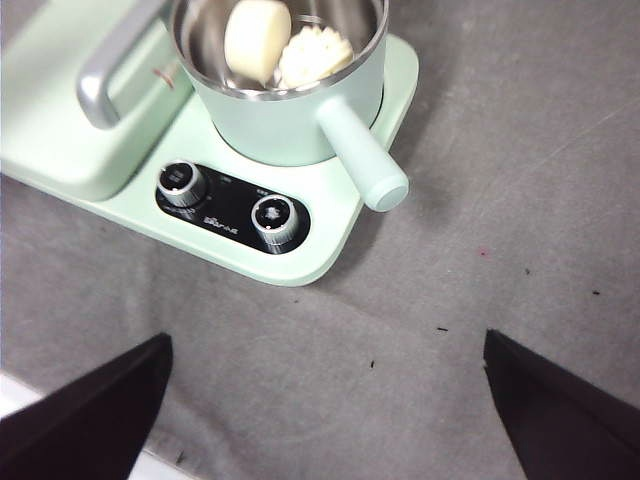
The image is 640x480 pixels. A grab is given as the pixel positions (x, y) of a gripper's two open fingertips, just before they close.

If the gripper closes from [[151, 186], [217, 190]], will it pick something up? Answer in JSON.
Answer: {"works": true}

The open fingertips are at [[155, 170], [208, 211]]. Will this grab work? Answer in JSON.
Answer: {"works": true}

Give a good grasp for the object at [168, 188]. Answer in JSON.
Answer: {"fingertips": [[169, 153], [200, 222]]}

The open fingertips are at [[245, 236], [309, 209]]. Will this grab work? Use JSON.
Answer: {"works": true}

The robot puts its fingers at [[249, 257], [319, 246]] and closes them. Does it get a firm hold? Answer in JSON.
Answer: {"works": false, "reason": "slips"}

